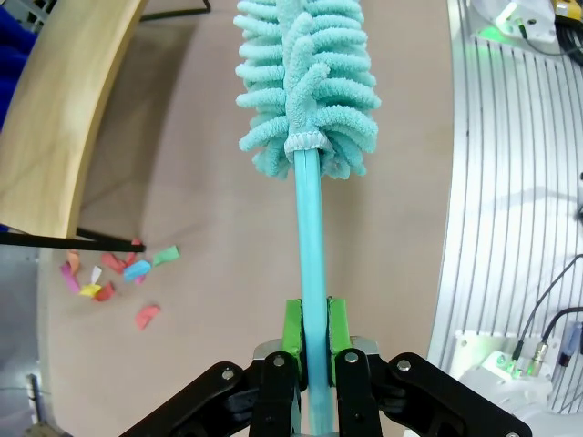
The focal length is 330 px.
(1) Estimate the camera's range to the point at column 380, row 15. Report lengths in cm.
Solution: 42.9 cm
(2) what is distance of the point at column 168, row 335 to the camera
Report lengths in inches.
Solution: 16.5 in
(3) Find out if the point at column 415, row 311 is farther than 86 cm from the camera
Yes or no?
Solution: no
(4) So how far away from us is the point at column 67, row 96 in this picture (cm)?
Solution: 29.5 cm
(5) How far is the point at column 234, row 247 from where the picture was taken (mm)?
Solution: 420 mm
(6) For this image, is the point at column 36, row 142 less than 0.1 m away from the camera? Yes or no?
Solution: no
